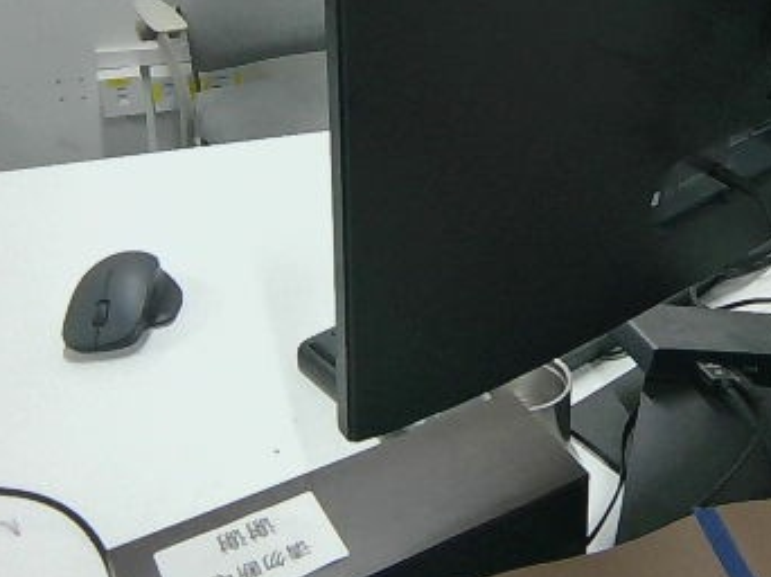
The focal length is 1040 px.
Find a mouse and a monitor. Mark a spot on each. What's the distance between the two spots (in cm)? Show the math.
Mouse: at (118, 296), depth: about 75.4 cm
Monitor: at (668, 19), depth: about 47.5 cm
Offset in the image plane: about 39.8 cm
Depth offset = 75.4 - 47.5 = 27.9 cm
Distance = sqrt(offset in the image plane^2 + depth offset^2) = sqrt(39.8^2 + 27.9^2) = 48.6 cm
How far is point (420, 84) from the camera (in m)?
0.399
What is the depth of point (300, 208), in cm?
93.1
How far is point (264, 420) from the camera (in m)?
0.681
